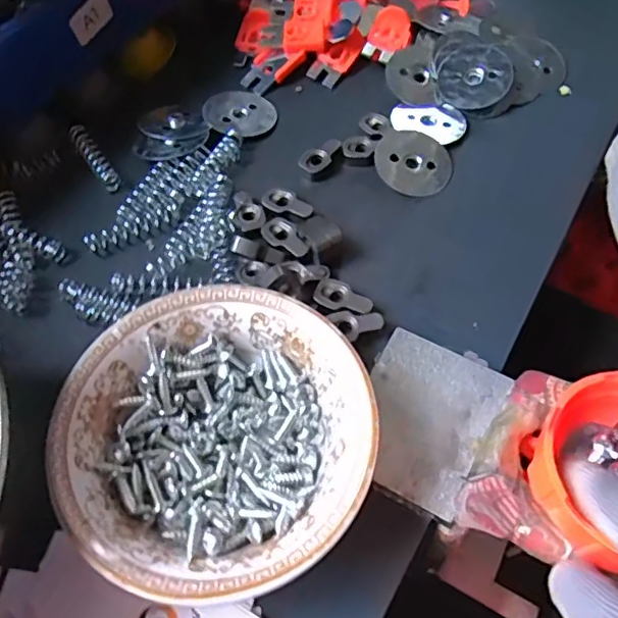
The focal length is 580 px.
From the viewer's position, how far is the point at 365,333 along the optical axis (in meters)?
0.285

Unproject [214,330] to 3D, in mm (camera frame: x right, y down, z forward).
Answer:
(-42, 10, 256)

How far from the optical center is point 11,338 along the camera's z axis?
29.2 cm

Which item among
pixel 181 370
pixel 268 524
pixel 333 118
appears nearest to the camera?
pixel 268 524

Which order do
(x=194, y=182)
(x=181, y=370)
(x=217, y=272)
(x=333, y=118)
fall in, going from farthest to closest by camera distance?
(x=333, y=118) > (x=194, y=182) > (x=217, y=272) > (x=181, y=370)

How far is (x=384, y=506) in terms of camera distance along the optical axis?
0.818 ft

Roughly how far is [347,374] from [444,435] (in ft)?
0.191

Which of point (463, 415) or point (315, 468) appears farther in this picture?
point (463, 415)

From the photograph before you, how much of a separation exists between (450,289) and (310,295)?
7.7 centimetres

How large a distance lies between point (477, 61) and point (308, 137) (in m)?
0.122

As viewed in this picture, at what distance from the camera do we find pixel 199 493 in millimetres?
225

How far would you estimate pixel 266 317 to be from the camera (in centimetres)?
25.2

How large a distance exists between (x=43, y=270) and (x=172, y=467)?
0.481 ft

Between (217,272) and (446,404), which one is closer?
(446,404)

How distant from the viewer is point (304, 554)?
197 millimetres

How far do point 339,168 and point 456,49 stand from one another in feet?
0.398

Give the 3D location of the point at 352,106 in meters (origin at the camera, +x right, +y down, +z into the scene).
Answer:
(0.028, -0.132, 0.377)

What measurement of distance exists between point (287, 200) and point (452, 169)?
10.3cm

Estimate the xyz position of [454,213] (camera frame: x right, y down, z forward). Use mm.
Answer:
(84, -55, 334)

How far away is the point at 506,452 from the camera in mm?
230

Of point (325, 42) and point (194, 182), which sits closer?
point (194, 182)

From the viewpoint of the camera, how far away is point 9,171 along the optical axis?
13.54 inches

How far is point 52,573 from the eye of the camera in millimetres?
233
